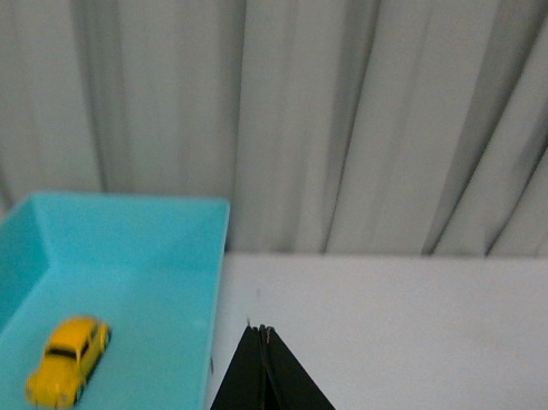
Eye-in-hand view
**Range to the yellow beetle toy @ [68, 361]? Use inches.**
The depth is 15.2 inches.

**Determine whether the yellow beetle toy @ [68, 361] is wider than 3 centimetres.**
Yes.

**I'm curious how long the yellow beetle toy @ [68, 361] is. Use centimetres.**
around 8.9 centimetres

